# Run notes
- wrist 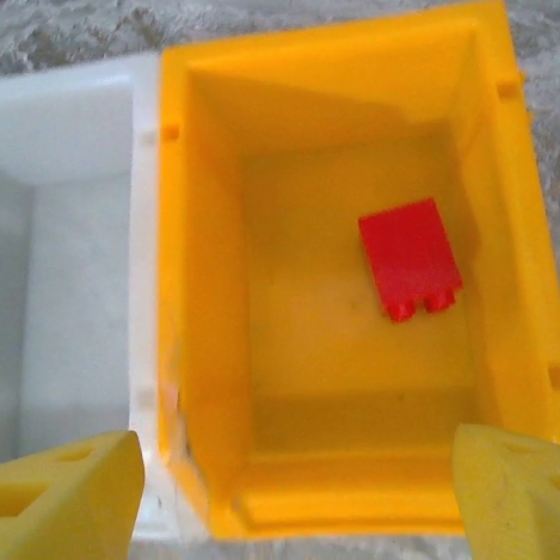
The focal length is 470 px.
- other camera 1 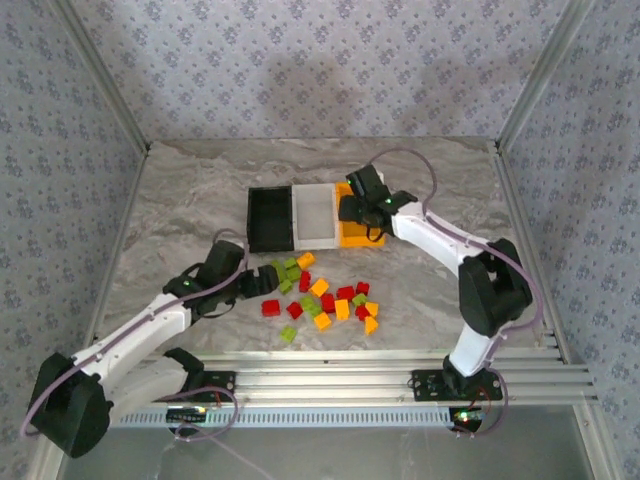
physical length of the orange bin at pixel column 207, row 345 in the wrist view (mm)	180
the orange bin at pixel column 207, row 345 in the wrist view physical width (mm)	120
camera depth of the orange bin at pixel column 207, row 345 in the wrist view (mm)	163
